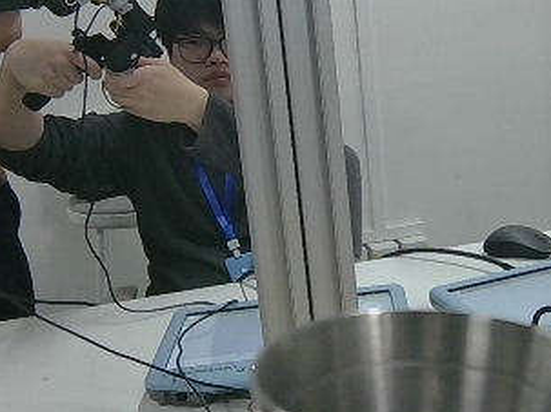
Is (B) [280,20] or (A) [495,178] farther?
(A) [495,178]

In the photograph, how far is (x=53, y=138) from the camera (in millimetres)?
1392

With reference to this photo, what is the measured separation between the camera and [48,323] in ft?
3.957

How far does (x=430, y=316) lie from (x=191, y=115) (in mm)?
1088

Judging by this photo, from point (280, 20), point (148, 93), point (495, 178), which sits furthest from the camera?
point (495, 178)

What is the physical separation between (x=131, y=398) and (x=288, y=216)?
1.629 ft

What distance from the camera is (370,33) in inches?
95.98

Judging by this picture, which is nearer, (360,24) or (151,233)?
(151,233)

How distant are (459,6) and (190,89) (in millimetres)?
1441

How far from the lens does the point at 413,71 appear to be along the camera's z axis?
2.484m

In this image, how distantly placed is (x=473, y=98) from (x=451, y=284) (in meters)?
1.575

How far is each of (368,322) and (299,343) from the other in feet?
0.062

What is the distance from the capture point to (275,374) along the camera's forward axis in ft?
0.595

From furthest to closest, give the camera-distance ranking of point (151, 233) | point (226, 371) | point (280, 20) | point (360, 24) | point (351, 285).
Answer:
point (360, 24)
point (151, 233)
point (226, 371)
point (351, 285)
point (280, 20)

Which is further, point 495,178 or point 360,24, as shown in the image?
point 495,178

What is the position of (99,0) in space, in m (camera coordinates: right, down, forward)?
(-0.231, -0.271, 1.139)

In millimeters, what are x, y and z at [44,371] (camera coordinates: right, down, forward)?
(-276, 199, 1044)

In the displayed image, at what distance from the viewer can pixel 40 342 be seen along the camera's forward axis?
1.141m

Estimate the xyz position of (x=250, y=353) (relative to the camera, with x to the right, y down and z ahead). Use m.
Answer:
(-0.028, 0.164, 0.946)

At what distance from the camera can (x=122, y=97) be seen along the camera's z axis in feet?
4.023

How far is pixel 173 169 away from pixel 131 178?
78mm

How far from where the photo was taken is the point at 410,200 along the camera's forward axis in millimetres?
2576

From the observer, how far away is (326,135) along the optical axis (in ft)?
1.675
